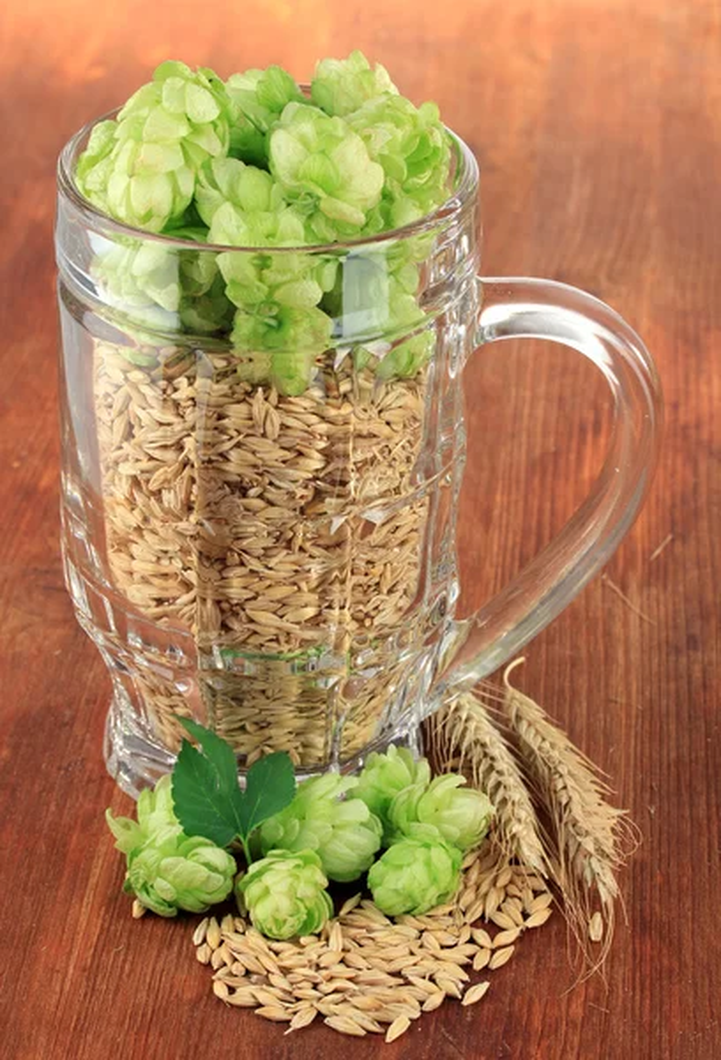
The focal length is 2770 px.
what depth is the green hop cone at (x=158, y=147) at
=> I'd estimate 590 mm.
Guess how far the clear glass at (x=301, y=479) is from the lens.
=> It's about 617 mm away.
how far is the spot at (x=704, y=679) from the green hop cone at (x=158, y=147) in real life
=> 231 mm
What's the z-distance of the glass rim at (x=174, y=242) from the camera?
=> I'd estimate 592 mm.
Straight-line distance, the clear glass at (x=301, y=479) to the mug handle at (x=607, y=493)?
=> About 91 mm apart.
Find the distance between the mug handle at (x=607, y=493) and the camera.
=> Roughly 671 mm.
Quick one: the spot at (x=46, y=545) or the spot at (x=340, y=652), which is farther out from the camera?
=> The spot at (x=46, y=545) is more distant.
